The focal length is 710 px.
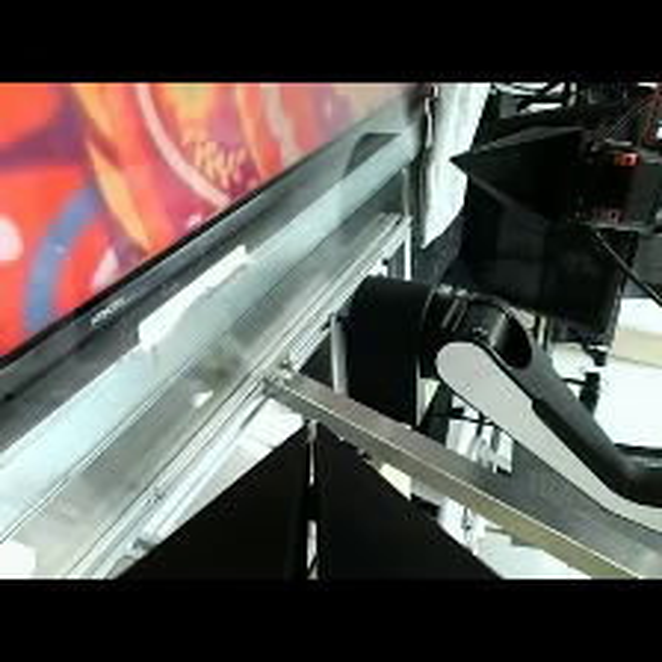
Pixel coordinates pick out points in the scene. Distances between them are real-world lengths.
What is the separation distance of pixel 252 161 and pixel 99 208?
16.3 centimetres

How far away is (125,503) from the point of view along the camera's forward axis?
0.421 meters

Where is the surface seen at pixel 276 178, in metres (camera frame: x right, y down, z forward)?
(-0.024, -0.123, 0.534)

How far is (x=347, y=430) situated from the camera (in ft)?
1.566

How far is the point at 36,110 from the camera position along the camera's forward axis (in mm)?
311

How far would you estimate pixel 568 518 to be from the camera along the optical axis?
0.409 meters

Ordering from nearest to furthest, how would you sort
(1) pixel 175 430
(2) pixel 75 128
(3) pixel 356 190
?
(2) pixel 75 128 < (1) pixel 175 430 < (3) pixel 356 190

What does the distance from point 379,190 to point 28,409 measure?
49.9cm

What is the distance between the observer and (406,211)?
0.860m

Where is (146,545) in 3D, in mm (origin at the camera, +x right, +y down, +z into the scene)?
(-92, 116, 404)

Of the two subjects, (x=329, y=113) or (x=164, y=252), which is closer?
(x=164, y=252)

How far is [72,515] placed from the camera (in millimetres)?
378

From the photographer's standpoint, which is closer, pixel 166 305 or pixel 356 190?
pixel 166 305

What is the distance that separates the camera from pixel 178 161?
0.415 metres

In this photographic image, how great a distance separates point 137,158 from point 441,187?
1.963 ft

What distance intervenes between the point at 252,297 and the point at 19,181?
232 millimetres

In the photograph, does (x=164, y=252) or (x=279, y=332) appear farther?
(x=279, y=332)

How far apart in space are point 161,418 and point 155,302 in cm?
7.3

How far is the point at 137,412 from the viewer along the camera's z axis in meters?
0.410

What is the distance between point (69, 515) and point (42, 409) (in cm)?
6.4

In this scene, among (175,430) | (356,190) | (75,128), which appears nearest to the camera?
(75,128)

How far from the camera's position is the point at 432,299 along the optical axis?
0.657 metres

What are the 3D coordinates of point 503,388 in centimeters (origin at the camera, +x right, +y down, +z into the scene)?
(16.7, 4.0, 60.7)
